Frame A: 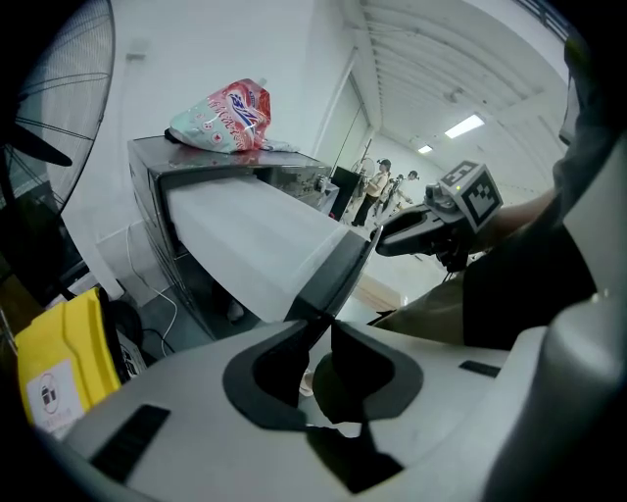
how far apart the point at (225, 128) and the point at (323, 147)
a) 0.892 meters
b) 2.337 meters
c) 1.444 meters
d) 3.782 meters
b
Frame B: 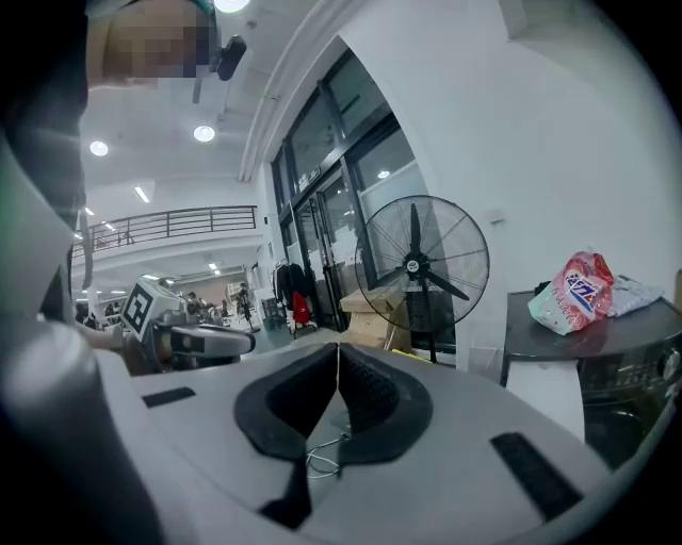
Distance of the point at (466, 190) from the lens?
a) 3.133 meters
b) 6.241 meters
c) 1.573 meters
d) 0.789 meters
d
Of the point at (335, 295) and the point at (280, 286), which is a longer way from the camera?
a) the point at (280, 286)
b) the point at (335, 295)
a
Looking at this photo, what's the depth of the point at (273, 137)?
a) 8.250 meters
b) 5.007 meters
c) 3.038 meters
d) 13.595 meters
c
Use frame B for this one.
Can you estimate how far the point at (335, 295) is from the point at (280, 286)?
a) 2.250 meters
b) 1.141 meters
b
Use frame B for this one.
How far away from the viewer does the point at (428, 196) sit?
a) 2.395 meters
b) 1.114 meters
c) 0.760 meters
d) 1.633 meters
c
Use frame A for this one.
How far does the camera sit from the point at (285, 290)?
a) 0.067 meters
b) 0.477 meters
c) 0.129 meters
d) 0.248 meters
c
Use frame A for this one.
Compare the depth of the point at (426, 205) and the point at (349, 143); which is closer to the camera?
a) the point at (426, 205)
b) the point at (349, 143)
a
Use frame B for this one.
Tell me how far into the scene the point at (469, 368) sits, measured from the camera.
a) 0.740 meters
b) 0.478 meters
a
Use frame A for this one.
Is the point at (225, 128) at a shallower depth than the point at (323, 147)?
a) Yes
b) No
a
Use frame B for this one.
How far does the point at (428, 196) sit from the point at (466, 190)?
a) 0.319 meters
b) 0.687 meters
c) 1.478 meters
a
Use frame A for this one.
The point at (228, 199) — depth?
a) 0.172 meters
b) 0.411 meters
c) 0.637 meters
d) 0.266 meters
a
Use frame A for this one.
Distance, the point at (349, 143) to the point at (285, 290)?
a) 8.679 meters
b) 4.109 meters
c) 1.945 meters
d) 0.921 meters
b
